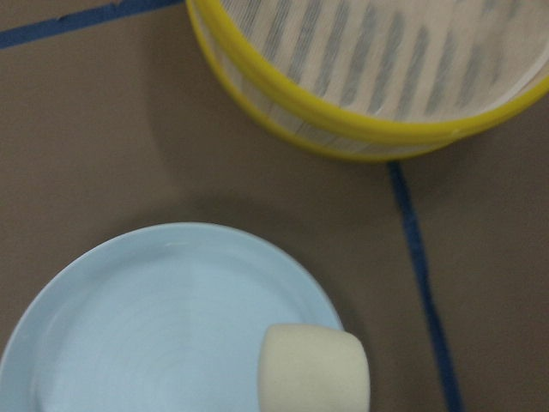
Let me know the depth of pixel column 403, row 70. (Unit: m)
0.229 meters

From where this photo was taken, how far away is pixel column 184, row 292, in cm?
24.3 centimeters

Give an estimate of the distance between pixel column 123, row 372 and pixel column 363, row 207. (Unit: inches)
7.1 inches

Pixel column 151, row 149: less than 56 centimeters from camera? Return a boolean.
true

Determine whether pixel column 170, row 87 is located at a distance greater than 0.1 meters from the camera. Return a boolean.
true

